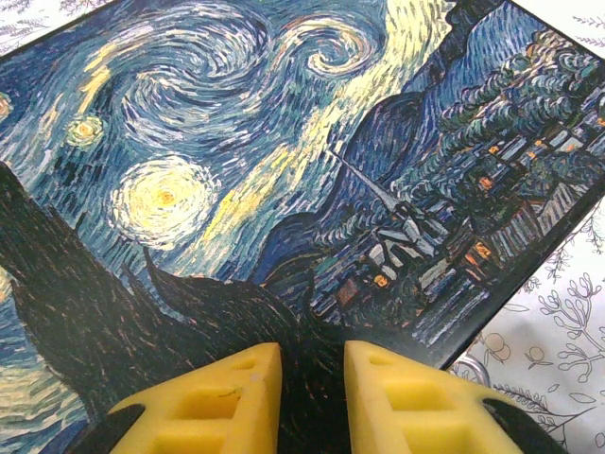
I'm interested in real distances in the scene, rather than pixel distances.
range pixel (64, 297) to pixel (181, 282): 3.2 cm
range to pixel (571, 360): 17.7 cm
spatial distance pixel (515, 189) to pixel (107, 235): 12.6 cm
straight-line distance pixel (254, 207) to pixel (571, 360): 17.3 cm
distance from camera to pixel (107, 235): 10.8 cm
pixel (181, 282) observed depth: 10.3 cm
viewer distance to pixel (515, 189): 11.6 cm
